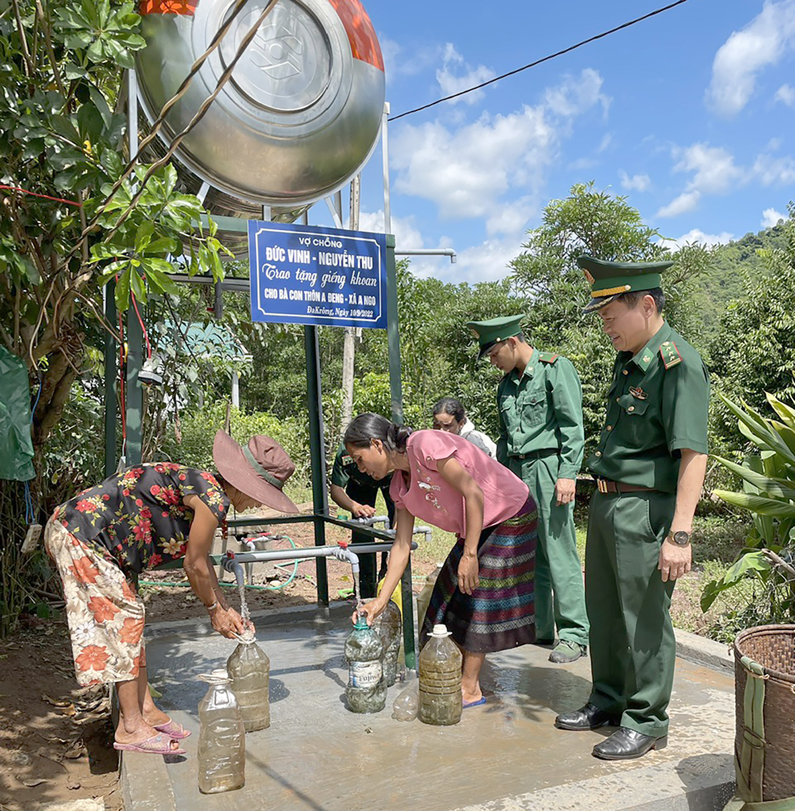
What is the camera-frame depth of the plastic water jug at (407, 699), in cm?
339.1
